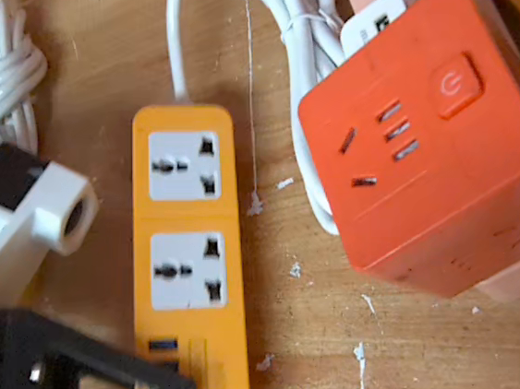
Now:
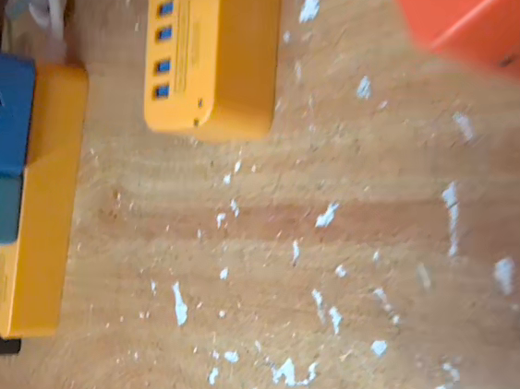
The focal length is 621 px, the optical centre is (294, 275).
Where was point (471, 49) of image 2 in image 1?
[383, 271]
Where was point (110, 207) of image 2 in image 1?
hidden
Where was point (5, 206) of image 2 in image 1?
out of view
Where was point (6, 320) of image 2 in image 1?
out of view
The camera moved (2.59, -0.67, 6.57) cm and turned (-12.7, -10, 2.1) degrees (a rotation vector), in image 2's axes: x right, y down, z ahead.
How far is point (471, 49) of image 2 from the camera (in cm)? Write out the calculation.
Match in image 1: (383, 271)
Lens distortion: small, but non-square pixels can throw off triangulation
Estimated depth ≈ 9.7 cm
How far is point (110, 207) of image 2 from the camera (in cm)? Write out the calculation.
Match in image 1: hidden, so can't triangulate
Estimated depth ≈ 34.9 cm
